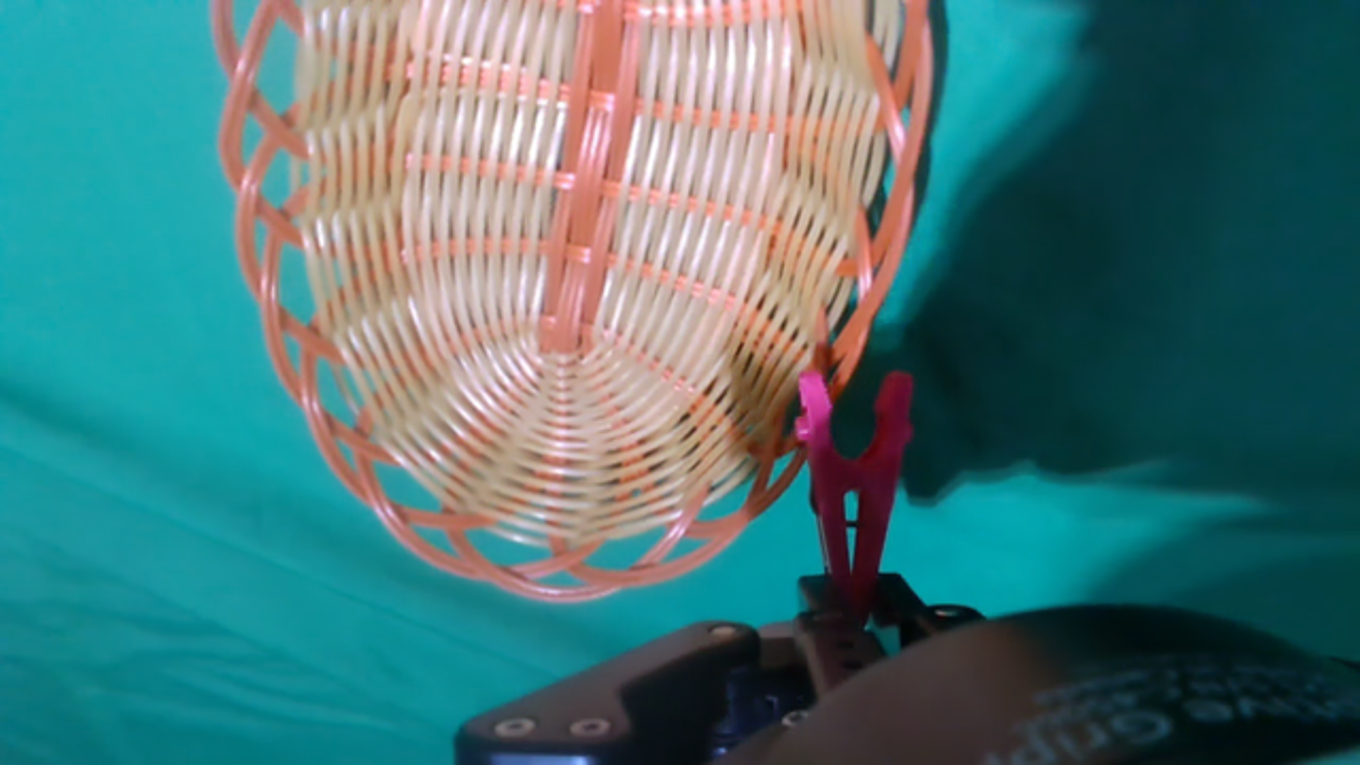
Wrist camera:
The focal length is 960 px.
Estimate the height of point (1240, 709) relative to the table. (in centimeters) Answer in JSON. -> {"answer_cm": 15.6}
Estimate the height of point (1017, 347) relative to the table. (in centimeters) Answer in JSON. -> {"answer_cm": 0.0}
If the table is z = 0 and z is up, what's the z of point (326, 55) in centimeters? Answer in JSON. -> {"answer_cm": 2.4}
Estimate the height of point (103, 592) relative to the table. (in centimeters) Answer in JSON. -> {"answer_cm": 0.0}
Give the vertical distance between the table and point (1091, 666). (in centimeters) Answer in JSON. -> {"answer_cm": 15.1}
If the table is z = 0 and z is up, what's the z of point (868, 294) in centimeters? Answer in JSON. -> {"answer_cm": 3.5}
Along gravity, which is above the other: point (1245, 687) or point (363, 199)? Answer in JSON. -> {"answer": "point (1245, 687)"}
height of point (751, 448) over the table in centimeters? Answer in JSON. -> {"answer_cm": 2.4}
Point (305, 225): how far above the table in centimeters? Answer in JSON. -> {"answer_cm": 2.9}
